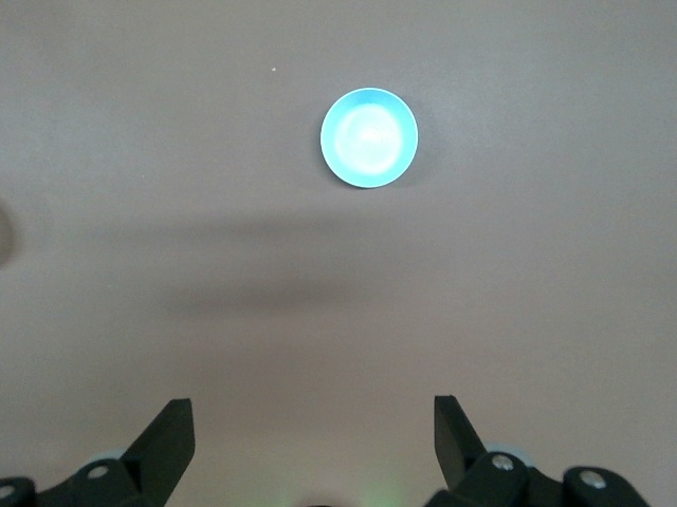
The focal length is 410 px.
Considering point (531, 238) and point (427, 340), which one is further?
point (427, 340)

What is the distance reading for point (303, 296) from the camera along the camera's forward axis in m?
0.596

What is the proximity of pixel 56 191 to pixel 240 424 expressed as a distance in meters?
0.441

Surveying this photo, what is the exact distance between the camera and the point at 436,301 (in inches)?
23.18

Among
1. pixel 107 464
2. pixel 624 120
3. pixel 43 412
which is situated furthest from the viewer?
pixel 43 412

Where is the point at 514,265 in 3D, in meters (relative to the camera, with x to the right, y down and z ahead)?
(0.243, 0.015, 0.573)

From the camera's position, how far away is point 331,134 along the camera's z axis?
1.764 ft

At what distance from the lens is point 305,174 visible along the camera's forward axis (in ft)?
1.845

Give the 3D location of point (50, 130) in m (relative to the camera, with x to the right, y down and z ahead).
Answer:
(-0.407, -0.175, 0.567)

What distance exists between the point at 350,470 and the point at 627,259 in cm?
51.8

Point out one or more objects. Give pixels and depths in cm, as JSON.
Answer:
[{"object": "blue bowl", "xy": [369, 137], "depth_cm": 54.2}]

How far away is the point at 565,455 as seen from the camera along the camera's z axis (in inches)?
24.74

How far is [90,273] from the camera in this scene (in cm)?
60.5

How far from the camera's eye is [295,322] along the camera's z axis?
1.982ft

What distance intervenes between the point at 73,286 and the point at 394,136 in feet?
1.706

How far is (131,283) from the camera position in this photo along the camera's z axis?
60.5cm

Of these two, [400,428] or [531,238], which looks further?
[400,428]

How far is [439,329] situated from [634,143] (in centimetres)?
35.7
